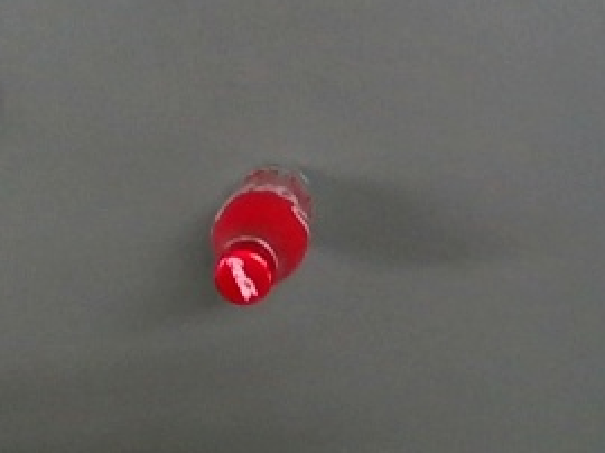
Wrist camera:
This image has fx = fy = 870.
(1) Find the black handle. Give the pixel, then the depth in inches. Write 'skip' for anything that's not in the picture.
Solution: skip
